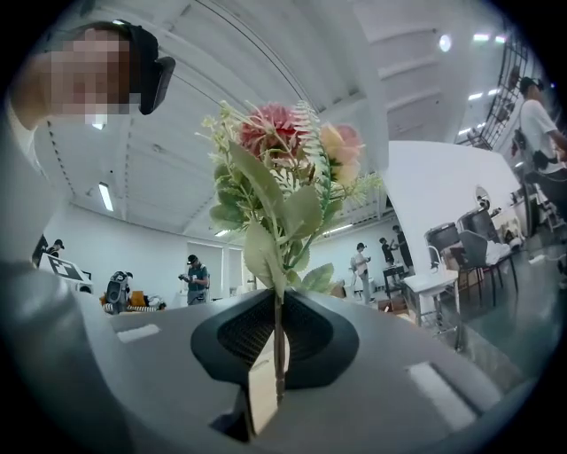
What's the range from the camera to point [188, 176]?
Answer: 82.7 in
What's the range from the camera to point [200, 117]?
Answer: 49.1 in
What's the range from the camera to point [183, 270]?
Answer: 148.8 in
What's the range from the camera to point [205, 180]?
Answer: 89.8 in
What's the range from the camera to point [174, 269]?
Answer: 139.7 in
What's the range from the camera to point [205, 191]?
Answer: 101.5 in
